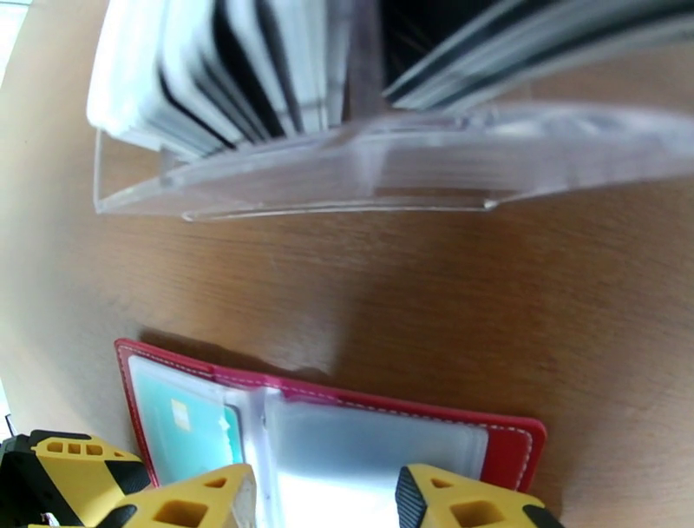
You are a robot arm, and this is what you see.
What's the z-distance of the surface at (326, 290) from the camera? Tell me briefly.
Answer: 0.10 metres.
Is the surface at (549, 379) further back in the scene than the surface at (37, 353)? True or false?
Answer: false
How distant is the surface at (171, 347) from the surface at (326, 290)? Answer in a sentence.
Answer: They're about 0.07 metres apart.
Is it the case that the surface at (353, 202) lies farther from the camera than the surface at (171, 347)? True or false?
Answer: false
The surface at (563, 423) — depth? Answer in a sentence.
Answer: That's 0.08 metres.
